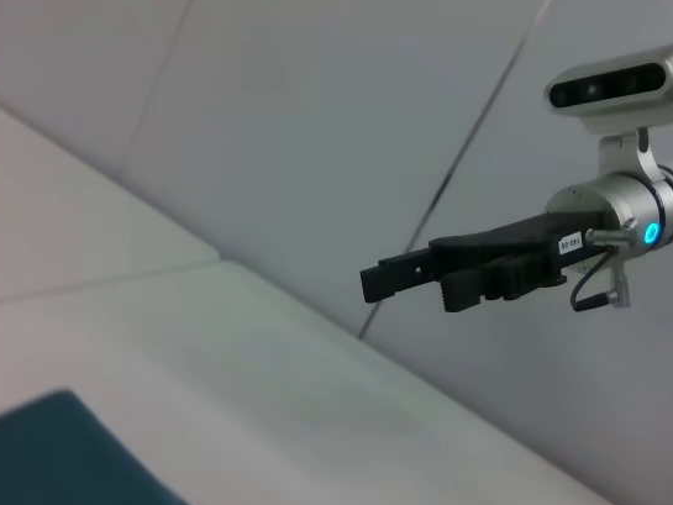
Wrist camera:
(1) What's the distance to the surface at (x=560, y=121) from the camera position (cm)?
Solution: 79.5
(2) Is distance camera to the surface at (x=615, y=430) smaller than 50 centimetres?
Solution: no
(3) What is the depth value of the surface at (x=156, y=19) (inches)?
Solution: 36.4
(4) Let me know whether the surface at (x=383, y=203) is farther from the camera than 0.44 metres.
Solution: yes
